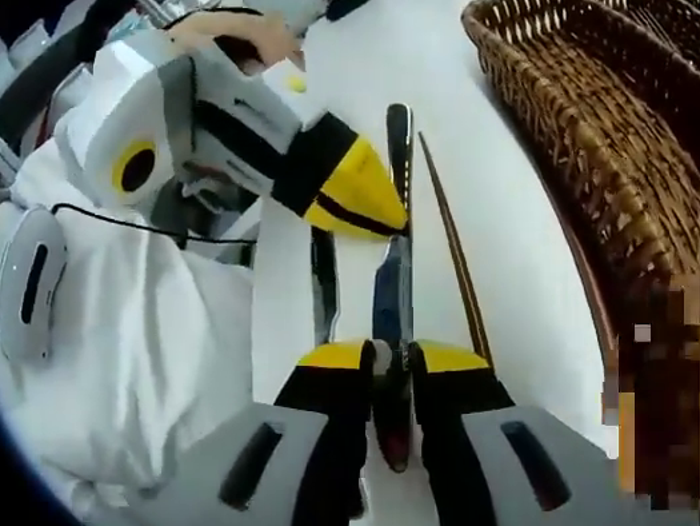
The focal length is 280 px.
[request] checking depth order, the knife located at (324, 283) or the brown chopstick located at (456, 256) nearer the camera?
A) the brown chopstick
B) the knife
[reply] A)
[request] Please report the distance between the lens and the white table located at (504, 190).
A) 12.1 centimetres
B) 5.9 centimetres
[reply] A)
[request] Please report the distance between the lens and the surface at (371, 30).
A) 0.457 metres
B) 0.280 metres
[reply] B)
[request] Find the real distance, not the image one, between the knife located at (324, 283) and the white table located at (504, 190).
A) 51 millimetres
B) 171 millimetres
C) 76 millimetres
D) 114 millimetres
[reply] D)
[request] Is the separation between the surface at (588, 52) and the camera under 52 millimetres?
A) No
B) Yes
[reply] A)
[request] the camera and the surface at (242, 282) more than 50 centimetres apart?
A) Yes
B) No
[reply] B)
